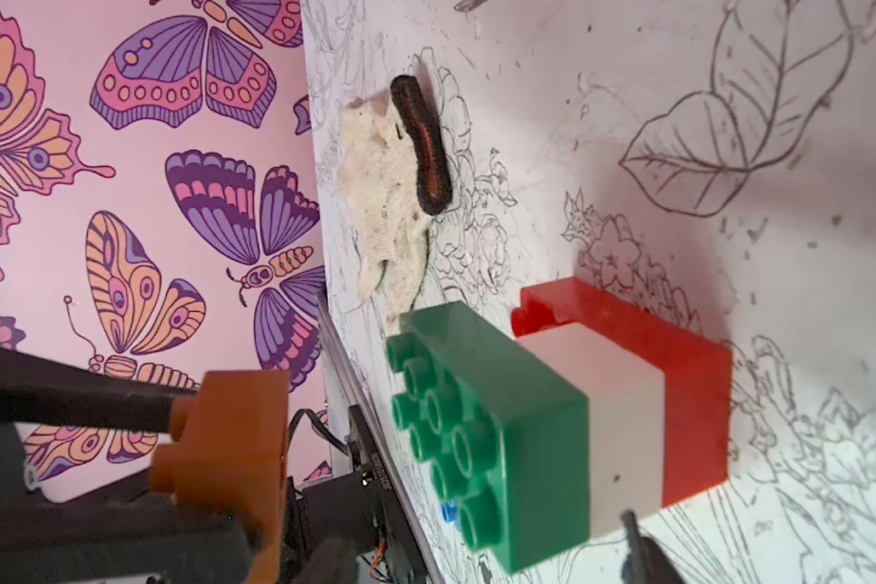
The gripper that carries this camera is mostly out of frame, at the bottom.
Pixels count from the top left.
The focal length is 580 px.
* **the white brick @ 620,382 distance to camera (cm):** 11.6
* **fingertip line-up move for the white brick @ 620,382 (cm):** right: 2.7 / up: 1.3
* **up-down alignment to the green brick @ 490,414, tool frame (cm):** up: 1.2
